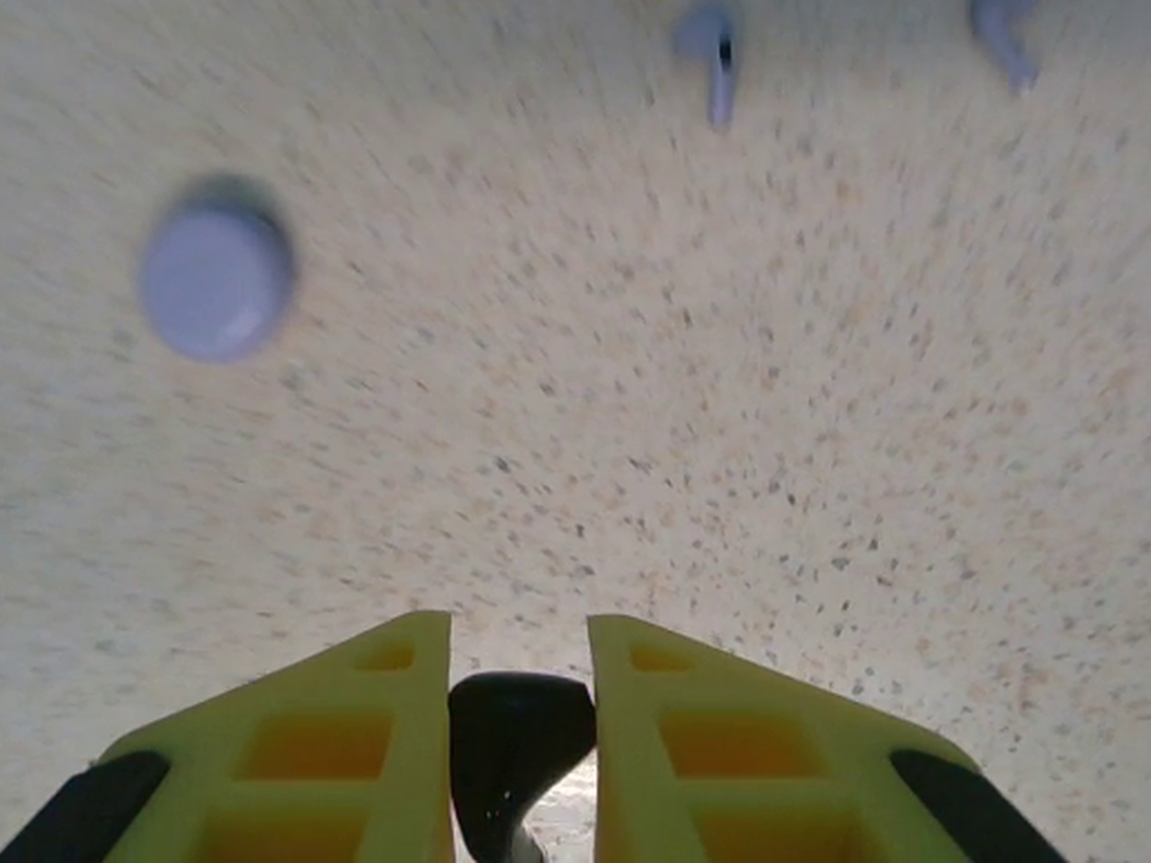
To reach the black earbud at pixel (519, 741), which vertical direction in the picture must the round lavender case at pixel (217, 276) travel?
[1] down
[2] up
[1] down
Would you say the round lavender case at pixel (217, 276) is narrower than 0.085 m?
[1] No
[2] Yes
[2] Yes
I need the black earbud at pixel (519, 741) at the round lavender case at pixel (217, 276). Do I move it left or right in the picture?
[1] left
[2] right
[1] left
